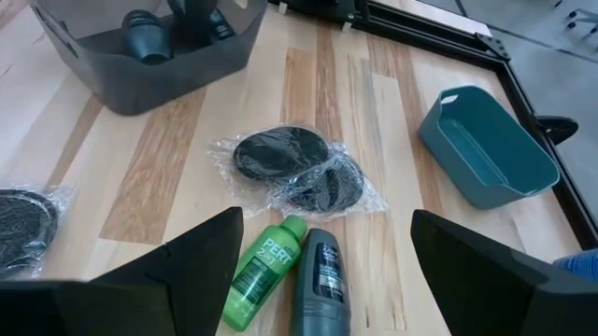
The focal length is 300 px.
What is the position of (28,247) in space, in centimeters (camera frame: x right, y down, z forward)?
(-19.4, 5.6, 21.6)

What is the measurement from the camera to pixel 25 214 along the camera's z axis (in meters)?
0.228

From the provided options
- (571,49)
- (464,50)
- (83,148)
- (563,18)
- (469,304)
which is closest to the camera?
(469,304)

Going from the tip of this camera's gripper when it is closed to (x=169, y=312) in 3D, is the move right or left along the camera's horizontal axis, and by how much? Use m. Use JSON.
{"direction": "left", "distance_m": 0.036}

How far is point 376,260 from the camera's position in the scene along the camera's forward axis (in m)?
0.296

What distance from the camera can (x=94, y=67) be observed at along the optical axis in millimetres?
247

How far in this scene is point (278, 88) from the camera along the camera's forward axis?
0.386 meters

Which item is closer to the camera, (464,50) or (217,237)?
(217,237)

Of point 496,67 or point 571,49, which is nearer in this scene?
point 496,67

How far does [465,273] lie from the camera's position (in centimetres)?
7.7

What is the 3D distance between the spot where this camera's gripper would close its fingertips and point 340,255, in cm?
16.7

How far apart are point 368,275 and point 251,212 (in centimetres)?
12.5

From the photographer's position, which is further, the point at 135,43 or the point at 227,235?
the point at 135,43

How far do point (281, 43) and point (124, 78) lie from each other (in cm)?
23.9

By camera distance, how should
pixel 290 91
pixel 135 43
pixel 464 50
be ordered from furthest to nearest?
pixel 464 50, pixel 290 91, pixel 135 43

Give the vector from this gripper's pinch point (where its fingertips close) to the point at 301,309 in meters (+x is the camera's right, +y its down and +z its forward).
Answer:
(-0.009, 0.082, 0.111)

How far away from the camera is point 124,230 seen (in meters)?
0.246

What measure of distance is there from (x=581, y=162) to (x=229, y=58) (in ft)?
8.944

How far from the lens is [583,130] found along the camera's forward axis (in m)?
2.367

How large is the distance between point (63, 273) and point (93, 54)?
166mm

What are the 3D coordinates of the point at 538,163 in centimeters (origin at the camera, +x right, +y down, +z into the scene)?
(29.4, -0.8, 36.8)

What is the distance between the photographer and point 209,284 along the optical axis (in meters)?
0.078

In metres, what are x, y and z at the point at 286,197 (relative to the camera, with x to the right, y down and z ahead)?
(-0.012, 0.026, 0.292)

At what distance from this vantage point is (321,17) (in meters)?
0.492

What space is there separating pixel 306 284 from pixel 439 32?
547mm

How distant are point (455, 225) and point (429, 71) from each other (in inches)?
19.21

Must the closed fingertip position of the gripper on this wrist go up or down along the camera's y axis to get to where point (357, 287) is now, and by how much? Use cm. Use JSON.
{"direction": "down", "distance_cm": 8.8}
